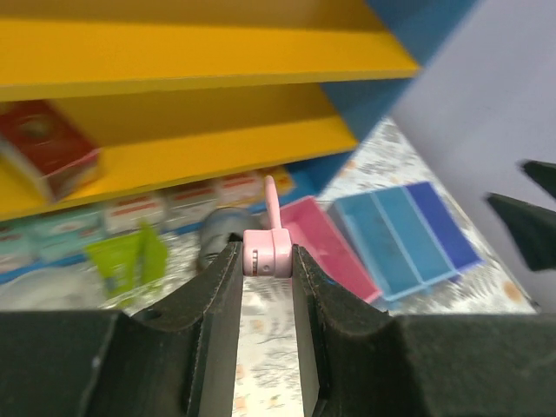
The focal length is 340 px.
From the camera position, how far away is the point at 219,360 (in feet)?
0.26

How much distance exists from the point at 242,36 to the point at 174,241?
283 millimetres

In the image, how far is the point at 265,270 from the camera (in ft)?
0.48

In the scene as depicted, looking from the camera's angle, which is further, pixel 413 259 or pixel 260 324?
pixel 413 259

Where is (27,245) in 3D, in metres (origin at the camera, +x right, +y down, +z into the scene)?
(-0.253, 0.035, 0.350)

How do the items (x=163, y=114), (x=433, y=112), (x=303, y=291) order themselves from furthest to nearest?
1. (x=433, y=112)
2. (x=163, y=114)
3. (x=303, y=291)

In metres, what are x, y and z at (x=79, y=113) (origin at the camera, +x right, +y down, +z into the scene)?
(-0.201, -0.103, 0.354)

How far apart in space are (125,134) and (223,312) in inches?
13.04

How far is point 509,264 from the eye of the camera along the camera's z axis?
711 millimetres

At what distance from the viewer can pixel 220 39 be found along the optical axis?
0.929 feet

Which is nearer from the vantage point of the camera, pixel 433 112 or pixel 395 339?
pixel 395 339

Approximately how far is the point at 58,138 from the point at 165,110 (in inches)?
5.32

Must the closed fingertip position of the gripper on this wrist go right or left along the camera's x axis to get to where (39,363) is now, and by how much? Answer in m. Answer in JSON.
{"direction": "left", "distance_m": 0.020}

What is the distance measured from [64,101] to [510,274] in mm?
833

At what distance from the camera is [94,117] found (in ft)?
1.17

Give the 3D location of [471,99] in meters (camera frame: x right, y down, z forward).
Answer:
(0.412, -0.231, 0.694)

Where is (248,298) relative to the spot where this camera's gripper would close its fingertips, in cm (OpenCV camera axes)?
(-2.9, 10.0, 31.6)

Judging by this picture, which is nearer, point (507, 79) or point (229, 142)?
point (229, 142)

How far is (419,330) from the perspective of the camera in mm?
32

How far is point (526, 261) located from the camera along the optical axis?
318 mm

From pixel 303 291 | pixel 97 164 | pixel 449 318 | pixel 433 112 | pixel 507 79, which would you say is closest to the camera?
pixel 449 318

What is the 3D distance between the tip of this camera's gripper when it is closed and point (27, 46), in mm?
204

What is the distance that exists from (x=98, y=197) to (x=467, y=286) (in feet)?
2.02

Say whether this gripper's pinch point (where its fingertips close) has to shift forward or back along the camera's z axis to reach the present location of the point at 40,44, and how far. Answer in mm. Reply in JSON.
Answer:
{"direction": "forward", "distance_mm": 66}

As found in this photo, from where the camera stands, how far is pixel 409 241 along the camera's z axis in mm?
585

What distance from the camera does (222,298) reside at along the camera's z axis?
0.09 m

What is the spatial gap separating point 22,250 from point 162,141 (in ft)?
0.61
